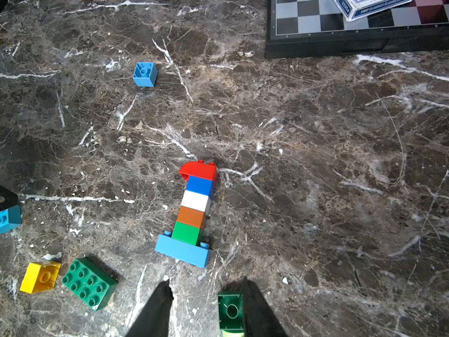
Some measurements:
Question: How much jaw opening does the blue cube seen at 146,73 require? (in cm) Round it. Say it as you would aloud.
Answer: Four centimetres

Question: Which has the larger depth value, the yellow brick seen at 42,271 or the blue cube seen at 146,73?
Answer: The blue cube

